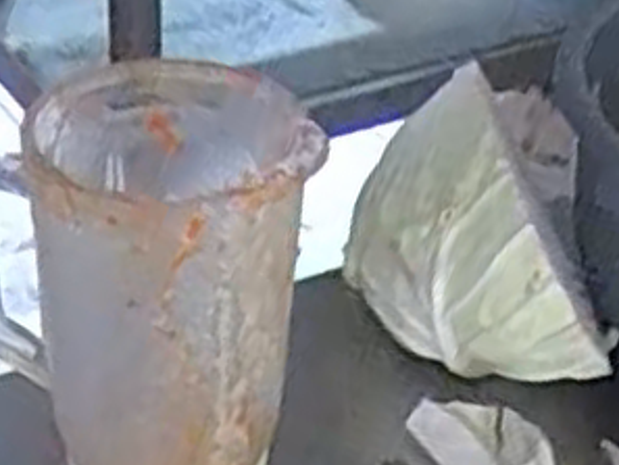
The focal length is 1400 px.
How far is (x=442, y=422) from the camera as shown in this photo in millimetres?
743

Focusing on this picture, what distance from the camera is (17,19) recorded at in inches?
46.70

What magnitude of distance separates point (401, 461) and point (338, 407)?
1.92 inches

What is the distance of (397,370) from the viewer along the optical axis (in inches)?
30.88

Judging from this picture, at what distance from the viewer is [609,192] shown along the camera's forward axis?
27.13 inches

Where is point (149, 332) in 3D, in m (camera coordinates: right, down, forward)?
(-0.064, 0.040, 0.558)

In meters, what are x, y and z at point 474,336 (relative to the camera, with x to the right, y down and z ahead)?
(0.085, 0.054, 0.733)

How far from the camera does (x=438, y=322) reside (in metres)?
0.74

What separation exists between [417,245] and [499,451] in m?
0.12

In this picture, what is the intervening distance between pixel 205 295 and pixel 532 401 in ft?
0.90

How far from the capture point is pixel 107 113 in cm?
63.0

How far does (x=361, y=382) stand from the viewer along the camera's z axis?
772mm

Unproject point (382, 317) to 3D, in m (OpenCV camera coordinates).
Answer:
(0.041, 0.049, 0.798)

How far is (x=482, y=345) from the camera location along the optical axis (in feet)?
2.41

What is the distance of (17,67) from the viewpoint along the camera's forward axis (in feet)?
3.61

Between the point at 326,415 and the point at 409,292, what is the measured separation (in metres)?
0.08

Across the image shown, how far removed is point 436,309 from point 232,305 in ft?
0.66
